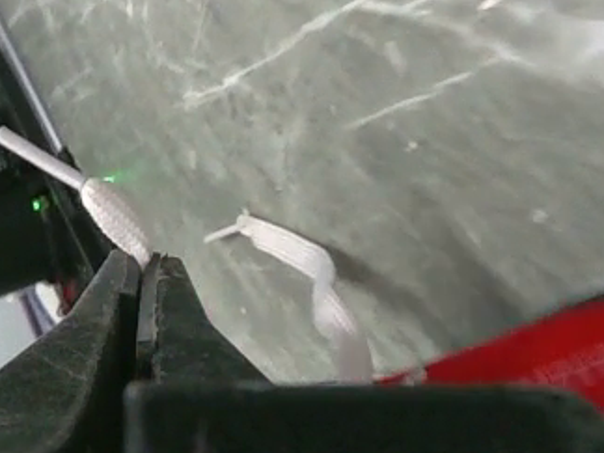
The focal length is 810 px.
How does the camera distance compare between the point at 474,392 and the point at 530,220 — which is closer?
the point at 474,392

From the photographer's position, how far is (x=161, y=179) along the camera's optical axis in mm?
334

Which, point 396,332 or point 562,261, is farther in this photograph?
point 396,332

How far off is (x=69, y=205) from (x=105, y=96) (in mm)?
81

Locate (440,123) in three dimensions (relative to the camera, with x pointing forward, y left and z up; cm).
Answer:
(20.5, -3.3, 2.6)

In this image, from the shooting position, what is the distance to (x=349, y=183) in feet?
0.788

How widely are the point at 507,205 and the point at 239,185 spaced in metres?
0.114

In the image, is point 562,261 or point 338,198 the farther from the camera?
point 338,198

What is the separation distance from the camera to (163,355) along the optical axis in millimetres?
89

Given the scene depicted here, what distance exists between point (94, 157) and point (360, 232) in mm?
185

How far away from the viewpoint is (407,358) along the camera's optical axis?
0.247 m

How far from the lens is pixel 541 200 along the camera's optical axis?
19.0 cm

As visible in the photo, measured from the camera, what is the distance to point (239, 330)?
0.323 meters

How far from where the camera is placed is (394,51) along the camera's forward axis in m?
0.208

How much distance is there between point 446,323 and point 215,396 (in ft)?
0.653

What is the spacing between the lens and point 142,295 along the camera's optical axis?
112 mm

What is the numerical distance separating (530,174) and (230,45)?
114mm

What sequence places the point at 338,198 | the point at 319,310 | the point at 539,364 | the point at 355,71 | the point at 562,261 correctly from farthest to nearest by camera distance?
the point at 319,310
the point at 338,198
the point at 355,71
the point at 562,261
the point at 539,364

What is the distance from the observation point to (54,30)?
0.370m

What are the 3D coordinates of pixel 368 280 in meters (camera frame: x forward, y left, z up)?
(0.248, -0.019, -0.016)

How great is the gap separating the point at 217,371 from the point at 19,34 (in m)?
0.374

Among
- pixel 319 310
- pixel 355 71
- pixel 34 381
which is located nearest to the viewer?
pixel 34 381

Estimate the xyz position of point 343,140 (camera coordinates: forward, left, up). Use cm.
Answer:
(23.5, -1.1, 2.5)
